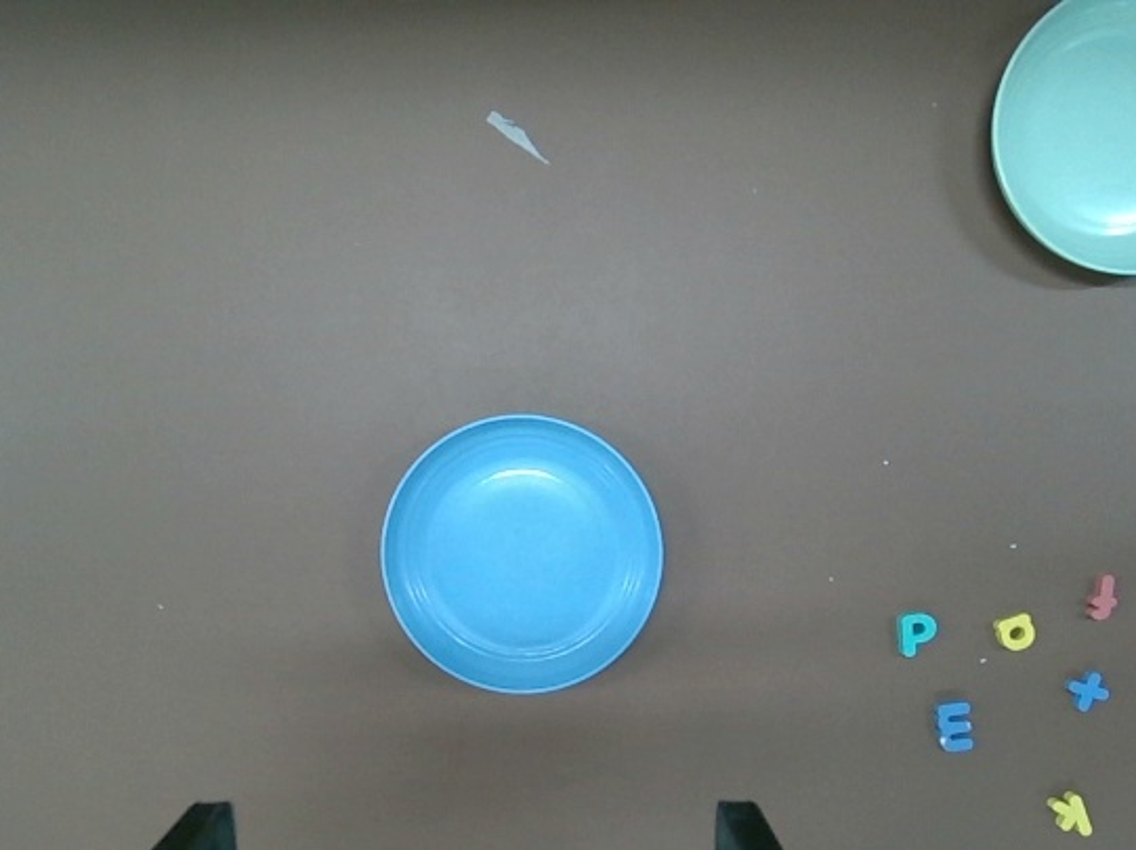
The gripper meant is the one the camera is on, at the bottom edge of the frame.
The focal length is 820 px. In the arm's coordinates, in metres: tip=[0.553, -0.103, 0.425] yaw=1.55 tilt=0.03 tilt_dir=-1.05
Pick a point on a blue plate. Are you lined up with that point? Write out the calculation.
Blue plate: at (519, 550)
Spot straight below the gripper: (530, 538)
Error right in the picture: about -0.008 m
Error up in the picture: about -0.008 m
Picture right, in the arm's axes = (cos(yaw), sin(yaw)) = (cos(1.55), sin(1.55)) = (0.021, 1.000)
Picture up, in the arm's axes = (-sin(yaw), cos(yaw)) = (-1.000, 0.021)
Move = error right * picture right + error up * picture up = -0.008 * (0.021, 1.000) + (-0.008) * (-1.000, 0.021) = (0.008, -0.008) m
Target = tip + move = (0.553, -0.103) + (0.008, -0.008) = (0.561, -0.111) m
Length of the move = sqrt(0.008^2 + (-0.008)^2) = 0.011 m
Lined up (within 0.02 m)? 0.011 < 0.02, so yes
